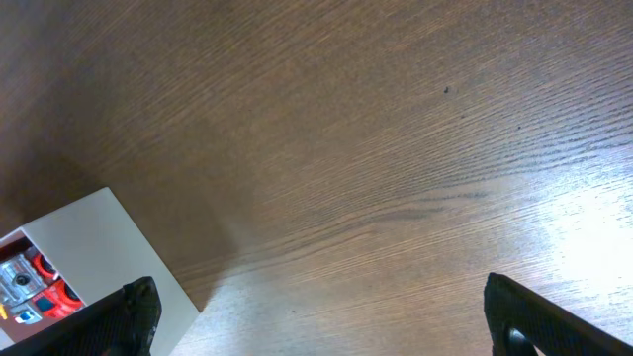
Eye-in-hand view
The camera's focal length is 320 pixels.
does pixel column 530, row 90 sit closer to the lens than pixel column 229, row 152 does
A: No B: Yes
B
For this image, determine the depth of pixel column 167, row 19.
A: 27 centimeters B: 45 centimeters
A
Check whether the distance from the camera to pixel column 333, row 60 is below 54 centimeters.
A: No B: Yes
B
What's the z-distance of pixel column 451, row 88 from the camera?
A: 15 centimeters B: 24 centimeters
B
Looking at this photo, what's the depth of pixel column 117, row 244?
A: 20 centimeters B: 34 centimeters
B
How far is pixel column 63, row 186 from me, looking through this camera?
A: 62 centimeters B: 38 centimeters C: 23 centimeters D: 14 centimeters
B
